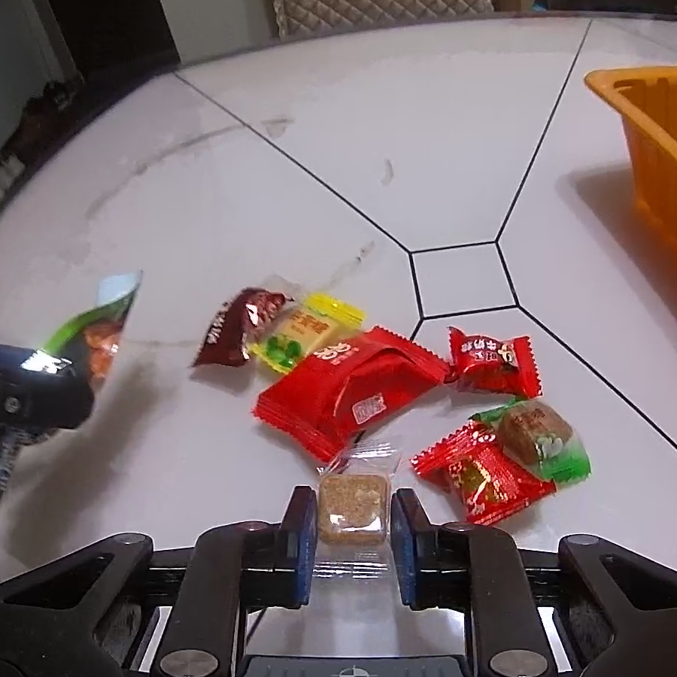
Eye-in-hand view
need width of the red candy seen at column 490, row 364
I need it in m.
0.020 m

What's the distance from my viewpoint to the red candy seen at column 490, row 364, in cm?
21.0 cm

